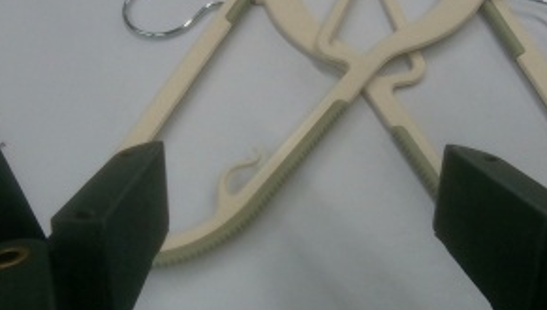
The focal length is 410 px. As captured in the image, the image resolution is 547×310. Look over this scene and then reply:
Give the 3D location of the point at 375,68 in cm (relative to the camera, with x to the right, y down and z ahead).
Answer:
(5.0, -4.3, 20.3)

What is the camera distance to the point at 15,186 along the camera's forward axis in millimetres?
192

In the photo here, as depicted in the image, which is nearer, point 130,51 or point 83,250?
point 83,250

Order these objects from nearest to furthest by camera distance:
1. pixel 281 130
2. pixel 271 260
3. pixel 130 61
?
pixel 271 260 < pixel 281 130 < pixel 130 61

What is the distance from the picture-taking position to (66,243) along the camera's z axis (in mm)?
65

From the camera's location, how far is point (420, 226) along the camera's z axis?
6.87 inches

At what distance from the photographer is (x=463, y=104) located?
0.199 metres

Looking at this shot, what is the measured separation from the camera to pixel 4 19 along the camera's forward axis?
24.0cm

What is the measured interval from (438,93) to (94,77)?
7.06 inches

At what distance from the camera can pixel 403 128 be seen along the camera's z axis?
0.191 metres

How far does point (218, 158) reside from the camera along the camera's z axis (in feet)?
0.633

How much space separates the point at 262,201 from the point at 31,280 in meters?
0.119

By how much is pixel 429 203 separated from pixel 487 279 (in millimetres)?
99

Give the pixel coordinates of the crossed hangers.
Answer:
[365, 55]

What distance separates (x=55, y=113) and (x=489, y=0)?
0.793ft

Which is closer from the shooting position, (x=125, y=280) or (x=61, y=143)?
(x=125, y=280)

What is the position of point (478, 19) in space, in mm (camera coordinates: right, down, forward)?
(111, -74, 221)

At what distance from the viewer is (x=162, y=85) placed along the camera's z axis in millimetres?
213
